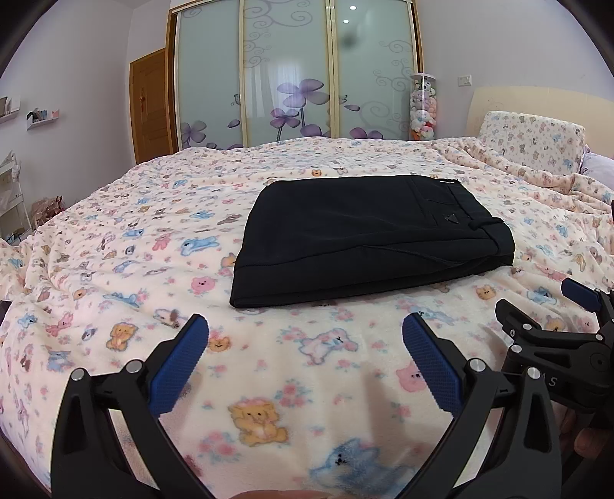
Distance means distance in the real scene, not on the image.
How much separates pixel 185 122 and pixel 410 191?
8.003ft

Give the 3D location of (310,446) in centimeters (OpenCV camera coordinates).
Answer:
(0.2, 9.6, 8.5)

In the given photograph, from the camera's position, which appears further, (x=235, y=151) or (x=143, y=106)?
(x=143, y=106)

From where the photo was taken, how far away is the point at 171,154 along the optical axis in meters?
2.016

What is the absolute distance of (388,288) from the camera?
0.196 m

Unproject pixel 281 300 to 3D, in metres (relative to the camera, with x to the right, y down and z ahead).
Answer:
(-0.021, 0.042, 0.191)

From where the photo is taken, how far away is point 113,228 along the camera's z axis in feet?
1.179

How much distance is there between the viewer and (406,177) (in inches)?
12.93

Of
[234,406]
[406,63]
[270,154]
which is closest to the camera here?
[234,406]

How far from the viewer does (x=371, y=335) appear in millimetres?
156

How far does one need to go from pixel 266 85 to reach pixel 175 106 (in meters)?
0.968

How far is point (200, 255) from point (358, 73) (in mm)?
2287

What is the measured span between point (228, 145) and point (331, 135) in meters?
1.001

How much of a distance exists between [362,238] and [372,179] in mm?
153

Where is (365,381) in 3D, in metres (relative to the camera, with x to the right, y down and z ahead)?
(0.034, 0.076, 0.118)

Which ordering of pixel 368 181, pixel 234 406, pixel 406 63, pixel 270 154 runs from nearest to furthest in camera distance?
pixel 234 406 < pixel 368 181 < pixel 270 154 < pixel 406 63

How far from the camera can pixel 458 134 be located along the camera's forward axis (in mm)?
1365

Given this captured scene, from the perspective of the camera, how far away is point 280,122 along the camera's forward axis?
6.430 feet

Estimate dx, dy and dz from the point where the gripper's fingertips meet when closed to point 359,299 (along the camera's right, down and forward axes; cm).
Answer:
(4.6, 0.8, 6.6)

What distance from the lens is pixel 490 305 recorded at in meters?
0.168

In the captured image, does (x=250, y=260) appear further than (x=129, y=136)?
No

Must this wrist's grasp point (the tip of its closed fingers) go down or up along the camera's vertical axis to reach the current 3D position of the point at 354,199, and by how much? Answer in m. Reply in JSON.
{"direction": "up", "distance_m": 0.099}

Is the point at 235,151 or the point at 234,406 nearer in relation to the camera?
the point at 234,406

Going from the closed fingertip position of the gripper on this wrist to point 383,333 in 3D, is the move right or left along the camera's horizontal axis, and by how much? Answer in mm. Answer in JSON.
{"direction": "right", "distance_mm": 56}

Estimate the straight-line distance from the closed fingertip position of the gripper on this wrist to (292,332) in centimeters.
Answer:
4.1

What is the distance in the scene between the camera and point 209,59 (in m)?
1.572

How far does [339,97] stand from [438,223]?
2.111 meters
